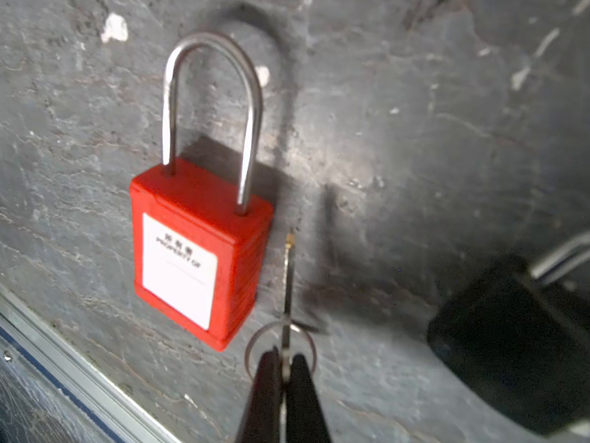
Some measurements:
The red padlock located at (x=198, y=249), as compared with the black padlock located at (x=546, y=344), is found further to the left in the image.
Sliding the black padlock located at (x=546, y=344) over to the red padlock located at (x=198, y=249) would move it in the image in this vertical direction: up.
